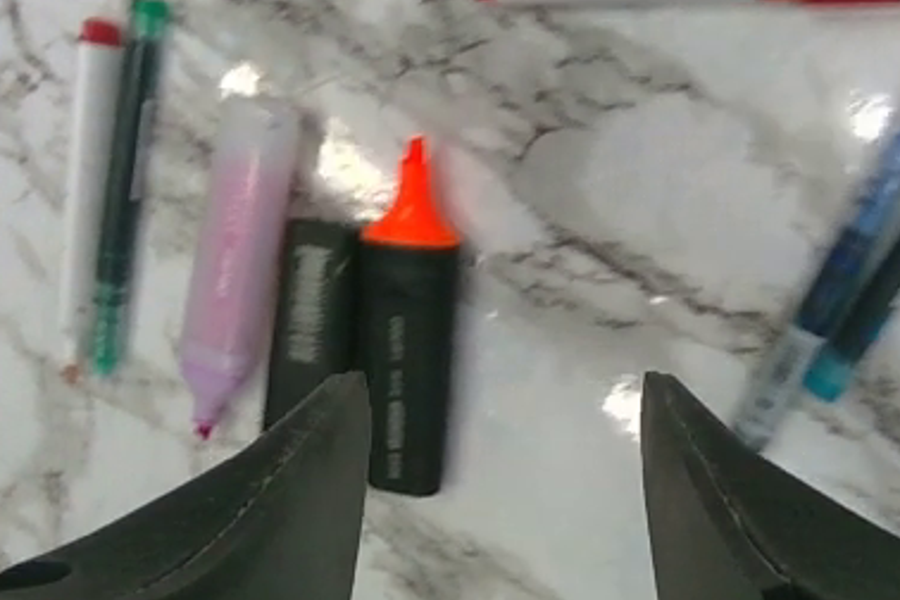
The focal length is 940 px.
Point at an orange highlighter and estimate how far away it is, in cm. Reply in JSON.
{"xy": [410, 251], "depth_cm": 24.6}
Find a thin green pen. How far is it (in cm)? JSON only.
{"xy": [146, 13], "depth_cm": 26.6}
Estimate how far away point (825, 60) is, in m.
0.228
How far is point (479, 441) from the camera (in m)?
0.268
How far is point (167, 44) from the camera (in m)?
0.270
